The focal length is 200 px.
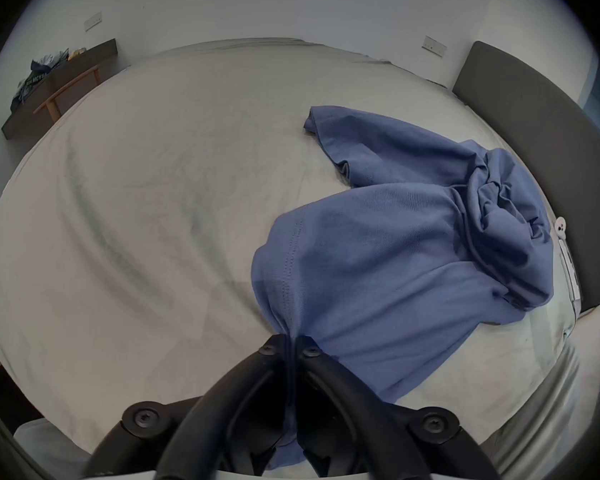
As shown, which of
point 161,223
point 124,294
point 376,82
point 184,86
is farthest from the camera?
point 376,82

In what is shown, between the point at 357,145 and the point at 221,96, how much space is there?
248mm

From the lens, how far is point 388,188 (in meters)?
0.15

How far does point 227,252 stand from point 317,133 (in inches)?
6.23

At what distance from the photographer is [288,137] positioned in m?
0.22

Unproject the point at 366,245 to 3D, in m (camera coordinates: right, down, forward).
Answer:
(0.046, 0.004, 0.137)

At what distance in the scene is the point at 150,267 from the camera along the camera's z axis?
13.0 cm

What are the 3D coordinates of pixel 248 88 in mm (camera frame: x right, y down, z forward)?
(-91, -277, 296)

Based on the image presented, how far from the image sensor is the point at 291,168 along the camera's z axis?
192 mm

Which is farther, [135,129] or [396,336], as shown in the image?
[135,129]

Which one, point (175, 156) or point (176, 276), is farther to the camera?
point (175, 156)

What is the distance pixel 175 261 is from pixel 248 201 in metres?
0.08

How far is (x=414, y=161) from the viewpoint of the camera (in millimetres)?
199

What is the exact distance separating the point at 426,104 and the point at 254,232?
0.65m

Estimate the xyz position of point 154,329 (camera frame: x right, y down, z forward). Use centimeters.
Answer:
(-10.6, 6.5, 11.3)

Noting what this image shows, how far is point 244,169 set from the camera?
0.18 m

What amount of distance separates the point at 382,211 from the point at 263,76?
41.0cm

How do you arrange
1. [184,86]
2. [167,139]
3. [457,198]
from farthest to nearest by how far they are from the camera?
[184,86] → [167,139] → [457,198]

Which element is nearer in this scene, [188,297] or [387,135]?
[188,297]

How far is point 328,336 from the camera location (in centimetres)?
11.6

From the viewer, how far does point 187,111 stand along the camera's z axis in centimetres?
23.8

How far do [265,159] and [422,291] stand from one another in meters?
0.19

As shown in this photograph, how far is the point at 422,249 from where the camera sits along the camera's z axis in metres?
0.15
